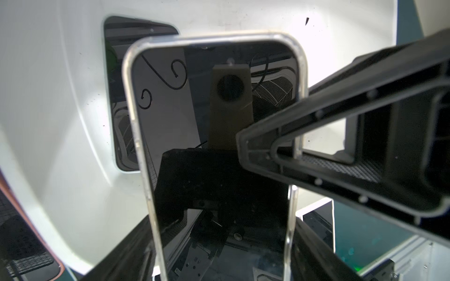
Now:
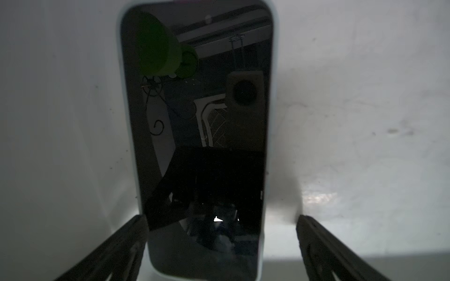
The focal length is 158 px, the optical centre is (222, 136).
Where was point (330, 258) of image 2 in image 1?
on the gripper
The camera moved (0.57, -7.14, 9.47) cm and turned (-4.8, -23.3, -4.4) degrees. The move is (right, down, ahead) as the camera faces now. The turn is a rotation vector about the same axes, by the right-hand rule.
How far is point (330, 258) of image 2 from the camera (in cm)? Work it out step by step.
Same point in image 1: it moves with the camera, so can't triangulate
Depth: about 6.1 cm
